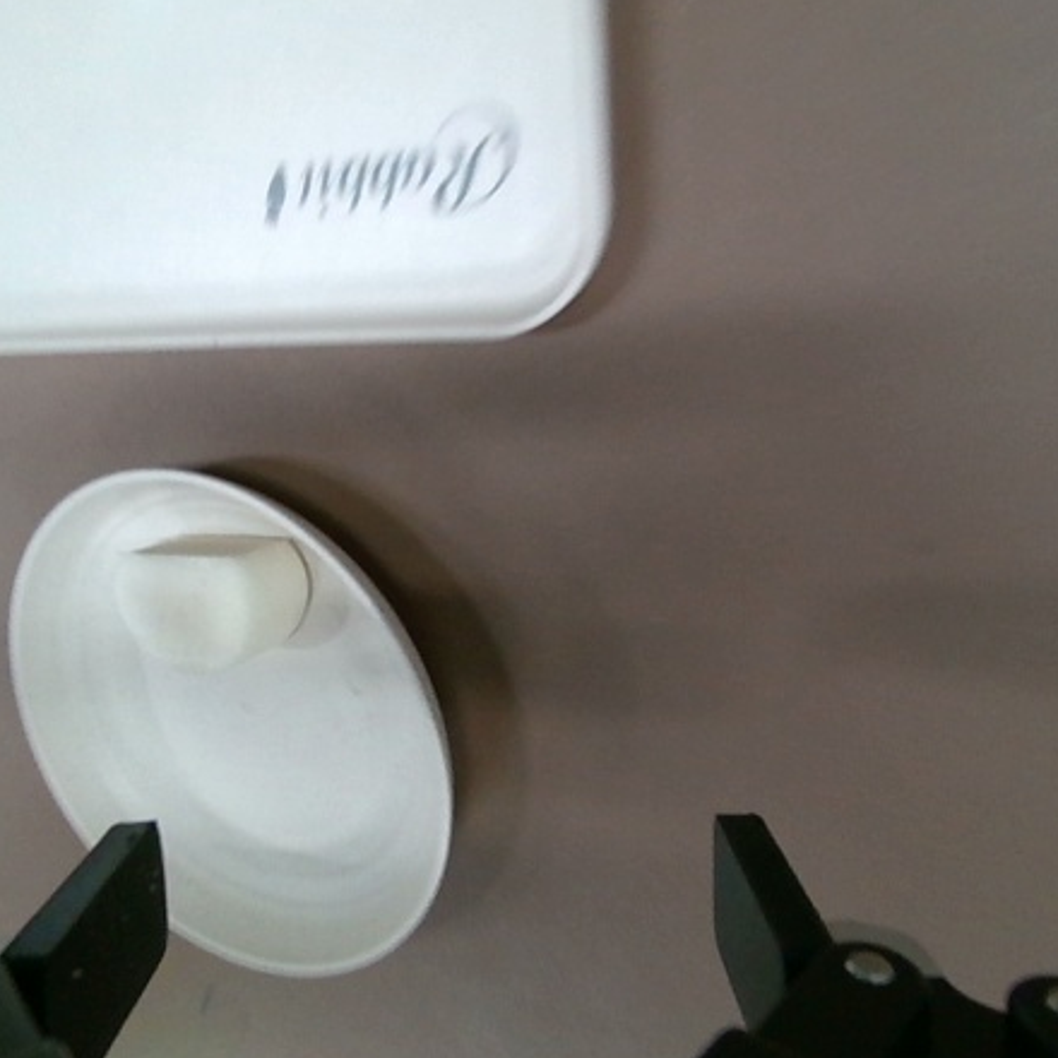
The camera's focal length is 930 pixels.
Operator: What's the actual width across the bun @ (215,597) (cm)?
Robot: about 4.4 cm
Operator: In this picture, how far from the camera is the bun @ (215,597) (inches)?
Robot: about 11.6 in
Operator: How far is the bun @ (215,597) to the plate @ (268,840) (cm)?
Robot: about 13.0 cm
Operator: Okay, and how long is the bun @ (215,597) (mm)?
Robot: about 63 mm
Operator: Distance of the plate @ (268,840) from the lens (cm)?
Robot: about 37.1 cm
